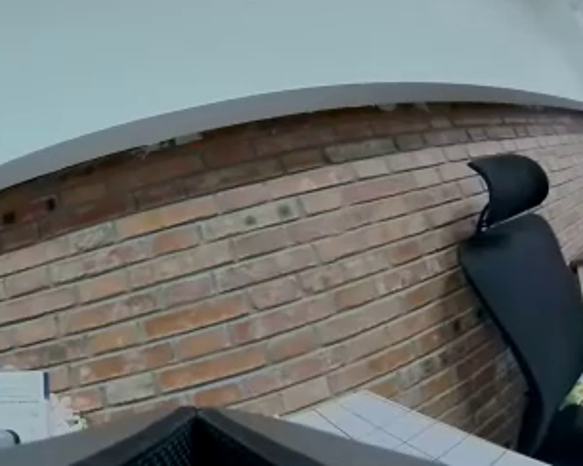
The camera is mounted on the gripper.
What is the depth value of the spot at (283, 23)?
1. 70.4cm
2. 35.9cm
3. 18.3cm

1.

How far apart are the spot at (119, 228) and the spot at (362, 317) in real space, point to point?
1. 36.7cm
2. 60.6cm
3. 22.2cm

2.

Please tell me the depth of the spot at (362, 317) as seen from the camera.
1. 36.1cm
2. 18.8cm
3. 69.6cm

3.

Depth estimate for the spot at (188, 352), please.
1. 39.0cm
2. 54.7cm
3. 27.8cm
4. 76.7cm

2.

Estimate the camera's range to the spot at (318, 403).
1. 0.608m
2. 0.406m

1.

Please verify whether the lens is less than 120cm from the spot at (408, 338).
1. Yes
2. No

1.

